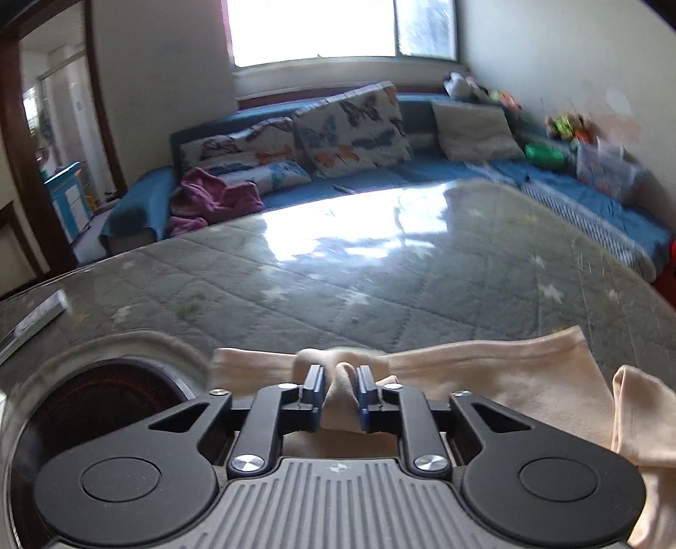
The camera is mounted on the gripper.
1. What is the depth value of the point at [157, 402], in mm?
About 195 mm from the camera.
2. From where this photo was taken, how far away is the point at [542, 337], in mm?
The point at [542, 337] sits about 197 mm away.
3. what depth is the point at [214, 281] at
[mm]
Estimated at 304 mm.
